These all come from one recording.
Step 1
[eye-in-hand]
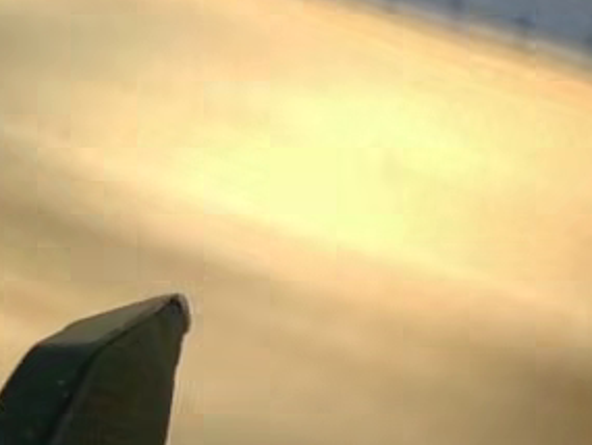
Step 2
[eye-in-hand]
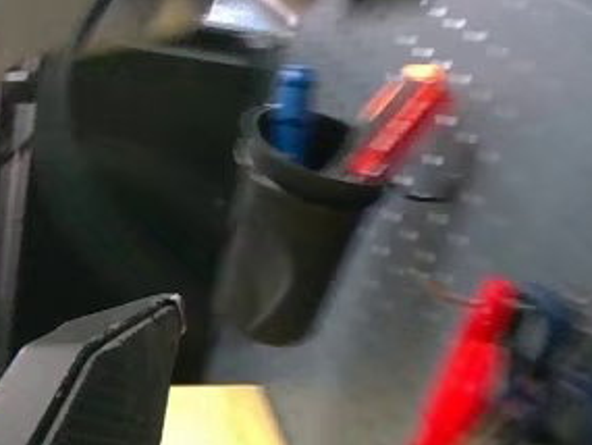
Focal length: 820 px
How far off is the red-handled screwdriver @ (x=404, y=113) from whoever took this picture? 44.0 centimeters.
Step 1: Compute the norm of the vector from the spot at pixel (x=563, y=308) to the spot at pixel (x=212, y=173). 10.9 centimeters.
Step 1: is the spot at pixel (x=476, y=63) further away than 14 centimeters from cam Yes.
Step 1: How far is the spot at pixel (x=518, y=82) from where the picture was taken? 27.0 centimeters.
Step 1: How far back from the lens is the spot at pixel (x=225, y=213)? 23.9 centimeters.
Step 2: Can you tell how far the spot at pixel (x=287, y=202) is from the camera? 41.1 centimeters.
